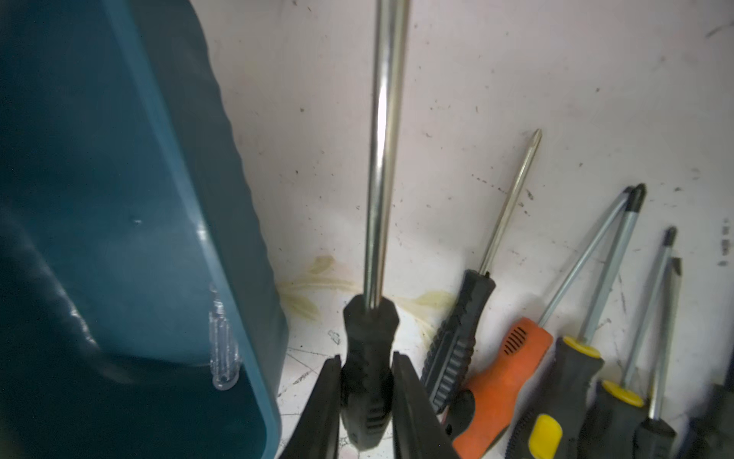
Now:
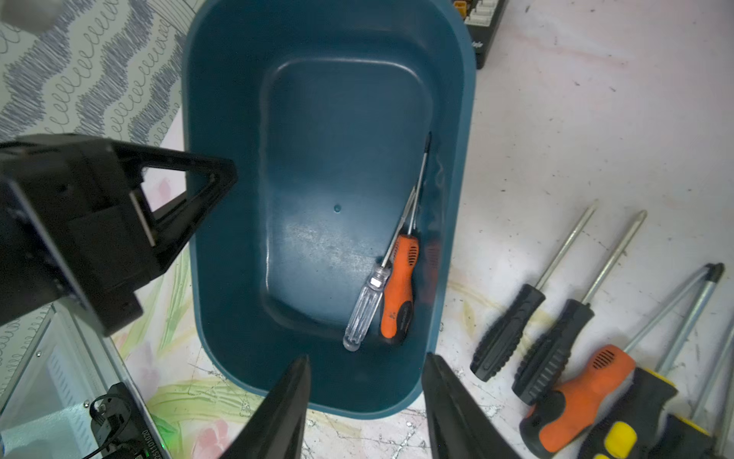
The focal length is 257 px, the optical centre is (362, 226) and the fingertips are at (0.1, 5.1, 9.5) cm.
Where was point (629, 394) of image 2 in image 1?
[551, 375]
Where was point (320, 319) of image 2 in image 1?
[178, 359]
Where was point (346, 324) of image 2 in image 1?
[208, 358]
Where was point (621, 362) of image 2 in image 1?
[534, 340]
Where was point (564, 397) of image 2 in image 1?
[474, 398]
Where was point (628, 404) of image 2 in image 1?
[551, 390]
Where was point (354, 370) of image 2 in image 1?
[226, 417]
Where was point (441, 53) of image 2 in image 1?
out of view
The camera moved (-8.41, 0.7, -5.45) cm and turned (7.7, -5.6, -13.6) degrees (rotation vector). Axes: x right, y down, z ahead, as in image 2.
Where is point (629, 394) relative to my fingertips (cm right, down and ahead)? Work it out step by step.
Same point in image 1: (551, 375)
Lens distortion: small
With the camera's turn undone = (551, 375) rotated by (-7.7, 5.6, 13.6) degrees = (563, 494)
Shift in y = 494 - 394 = 100 px
Pixels from centre = 494 - 226 = 268 px
Depth = (focal length * move down - pixels from centre * move ahead) / shift = (257 * 0.7 - 268 * (-5.45)) / 100 = (179.9 - (-1460.6)) / 100 = 1640.5 / 100 = 16.4 cm
Right of the camera ~ 17.0 cm
Down from the camera ~ 10.1 cm
Offset = (right, down, depth) - fingertips = (17.0, 10.1, 16.4) - (0.1, 5.1, 9.5) = (16.9, 5.0, 6.9) cm
Is that point where the fingertips would close? no
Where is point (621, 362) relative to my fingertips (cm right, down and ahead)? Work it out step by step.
Same point in image 1: (534, 340)
Lens distortion: small
With the camera's turn undone = (534, 340) rotated by (-7.7, 5.6, 13.6) degrees = (548, 443)
Shift in y = 443 - 362 = 81 px
Pixels from centre = 443 - 226 = 217 px
Depth = (focal length * move down - pixels from centre * move ahead) / shift = (257 * 0.7 - 217 * (-5.45)) / 81 = (179.9 - (-1182.65)) / 81 = 1362.55 / 81 = 16.8 cm
Right of the camera ~ 17.0 cm
Down from the camera ~ 8.3 cm
Offset = (right, down, depth) - fingertips = (17.0, 8.3, 16.8) - (0.1, 5.1, 9.5) = (16.9, 3.2, 7.3) cm
Is that point where the fingertips would close? no
